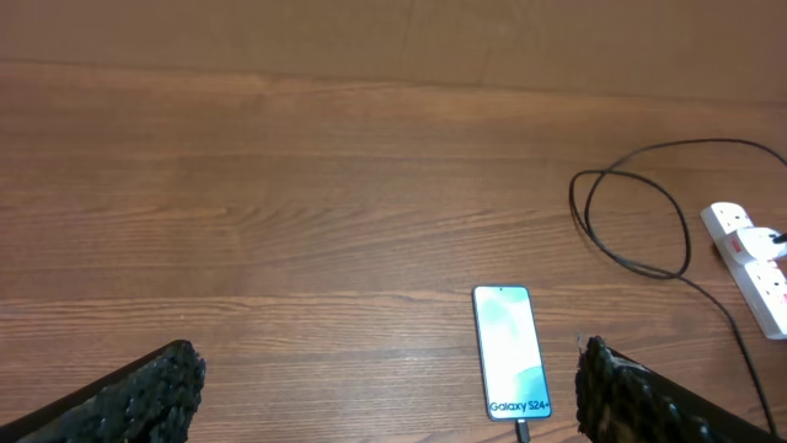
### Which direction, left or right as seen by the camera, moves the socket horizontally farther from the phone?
right

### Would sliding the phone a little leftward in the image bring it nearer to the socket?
no

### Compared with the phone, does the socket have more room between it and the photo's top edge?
no

